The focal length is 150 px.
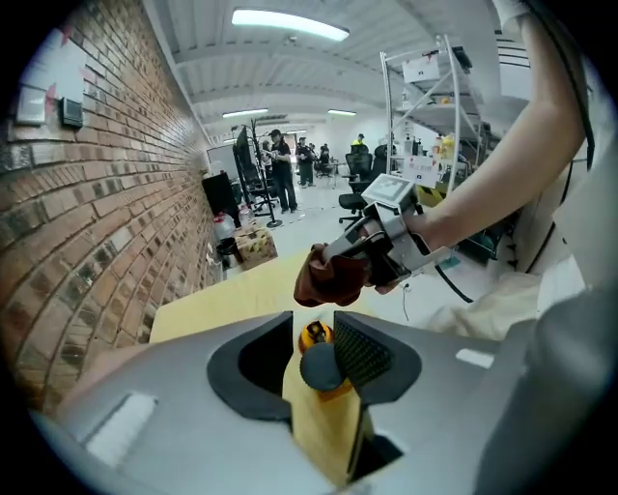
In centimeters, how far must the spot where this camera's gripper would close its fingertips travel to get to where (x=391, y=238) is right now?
13.7

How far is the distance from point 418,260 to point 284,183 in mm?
2980

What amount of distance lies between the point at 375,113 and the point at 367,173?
317.1cm

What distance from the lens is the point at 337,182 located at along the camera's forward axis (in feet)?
15.046

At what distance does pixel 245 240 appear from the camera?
62.68 inches

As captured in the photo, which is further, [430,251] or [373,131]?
[373,131]

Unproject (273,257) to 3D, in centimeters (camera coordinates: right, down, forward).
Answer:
(-45.0, 17.9, 171.2)

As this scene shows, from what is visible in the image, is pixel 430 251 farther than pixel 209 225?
No

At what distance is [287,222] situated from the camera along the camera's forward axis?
8.403ft

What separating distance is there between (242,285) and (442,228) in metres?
0.498

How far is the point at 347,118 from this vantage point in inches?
145.35

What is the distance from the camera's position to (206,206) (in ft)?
5.693

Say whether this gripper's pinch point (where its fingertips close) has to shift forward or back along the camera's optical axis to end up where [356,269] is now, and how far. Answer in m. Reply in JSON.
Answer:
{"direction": "forward", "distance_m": 0.097}

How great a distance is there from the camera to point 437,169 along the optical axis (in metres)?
0.817

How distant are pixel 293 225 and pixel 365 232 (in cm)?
227.2

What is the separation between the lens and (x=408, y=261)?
0.550 feet

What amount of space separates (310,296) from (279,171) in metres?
2.915

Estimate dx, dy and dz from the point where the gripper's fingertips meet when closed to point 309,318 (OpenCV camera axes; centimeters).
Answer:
(-1.2, 12.2, 20.5)

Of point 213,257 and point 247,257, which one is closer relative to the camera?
point 213,257

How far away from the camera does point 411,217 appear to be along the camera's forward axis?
19.1 centimetres

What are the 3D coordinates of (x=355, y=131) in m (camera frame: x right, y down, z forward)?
(1.409, -3.510, 3.870)

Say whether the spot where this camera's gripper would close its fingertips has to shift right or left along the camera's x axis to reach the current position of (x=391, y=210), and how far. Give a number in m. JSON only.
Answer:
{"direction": "right", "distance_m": 0.104}

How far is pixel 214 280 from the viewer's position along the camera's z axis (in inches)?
43.92

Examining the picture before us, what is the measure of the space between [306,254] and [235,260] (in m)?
1.465

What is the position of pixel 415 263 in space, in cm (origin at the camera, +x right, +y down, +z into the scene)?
(13.2, 2.6, 16.1)

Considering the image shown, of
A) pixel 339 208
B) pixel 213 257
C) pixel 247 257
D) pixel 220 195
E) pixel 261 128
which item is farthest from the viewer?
pixel 261 128

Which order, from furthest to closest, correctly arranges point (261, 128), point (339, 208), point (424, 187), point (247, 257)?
1. point (261, 128)
2. point (339, 208)
3. point (247, 257)
4. point (424, 187)
